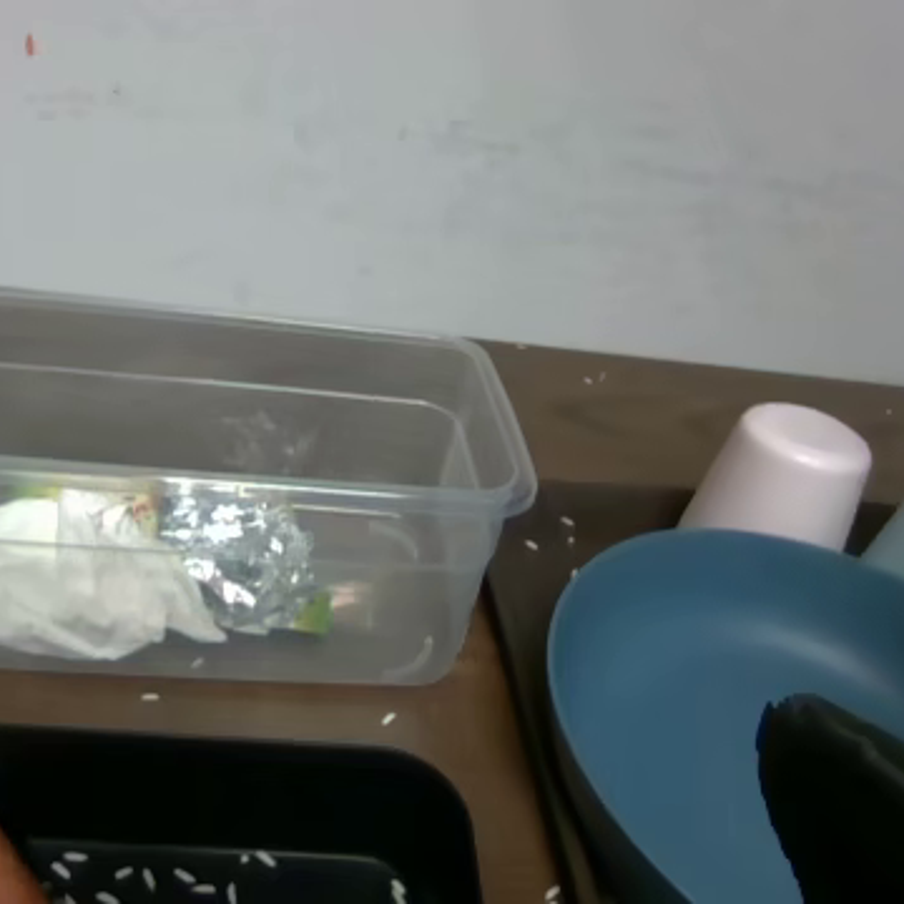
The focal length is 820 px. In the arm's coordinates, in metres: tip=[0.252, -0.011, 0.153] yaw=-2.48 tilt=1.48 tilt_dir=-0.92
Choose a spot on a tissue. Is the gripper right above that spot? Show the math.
Tissue: at (36, 583)
Going straight down, the gripper lands: below the picture
Error right in the picture: about -0.099 m
Error up in the picture: about 0.145 m
Picture right, in the arm's axes = (cos(yaw), sin(yaw)) = (cos(-2.48), sin(-2.48)) = (-0.789, -0.614)
Picture up, in the arm's axes = (-sin(yaw), cos(yaw)) = (0.614, -0.789)
Move = error right * picture right + error up * picture up = -0.099 * (-0.789, -0.614) + 0.145 * (0.614, -0.789) = (0.167, -0.054) m
Goal = tip + move = (0.252, -0.011) + (0.167, -0.054) = (0.419, -0.065) m
Length of the move = sqrt(0.167^2 + (-0.054)^2) = 0.176 m
Lined up (within 0.02 m)? 0.176 >= 0.02, so no
